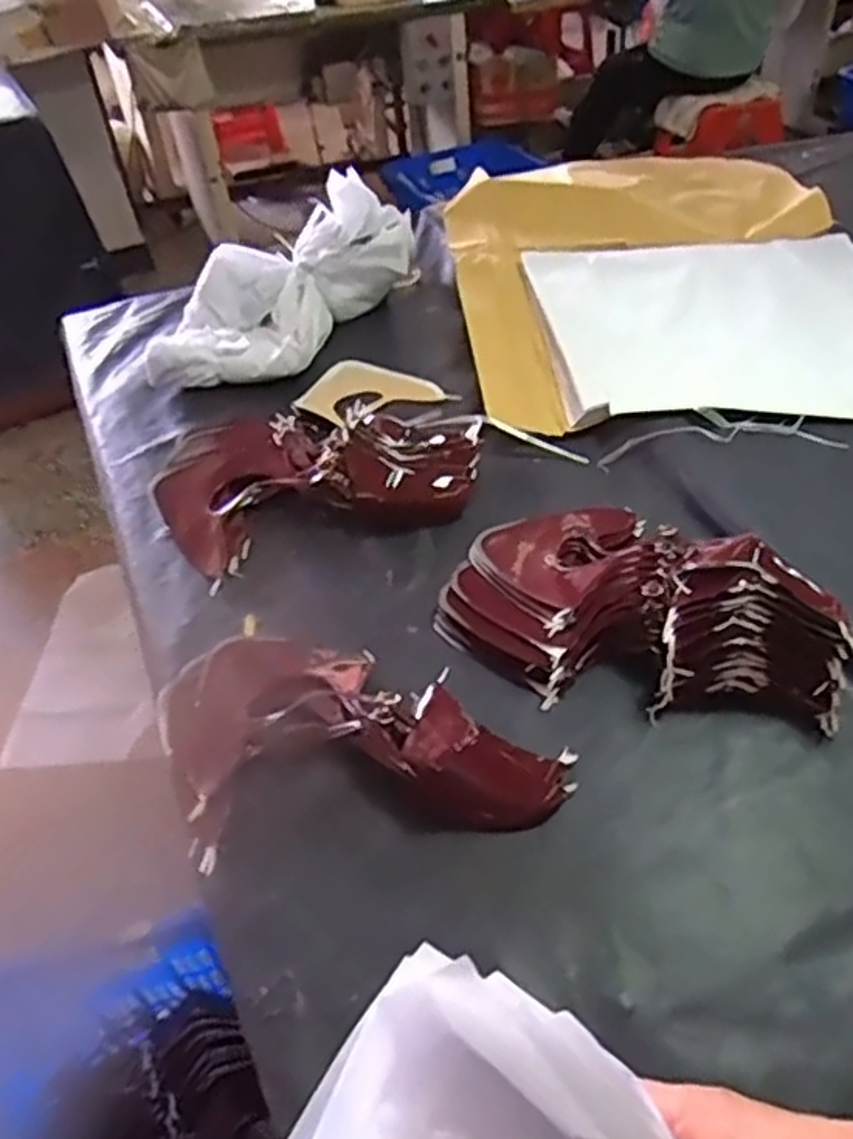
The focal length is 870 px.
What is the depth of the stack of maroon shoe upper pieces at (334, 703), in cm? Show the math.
Edge pixels: (187, 808), (578, 758)
Real size ≈ 33.1 cm
Size in pixels = √((578 - 187)² + (808 - 758)²) = 394 px
Distance from the camera = focal length · real size / size in pixels = 870 · 33.1 / 394 = 73.1 cm
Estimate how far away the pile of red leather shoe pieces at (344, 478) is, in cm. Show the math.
Edge pixels: (159, 513), (482, 421)
Real size ≈ 37.6 cm
Size in pixels = √((482 - 159)² + (513 - 421)²) = 336 px
Distance from the camera = focal length · real size / size in pixels = 870 · 37.6 / 336 = 97.4 cm
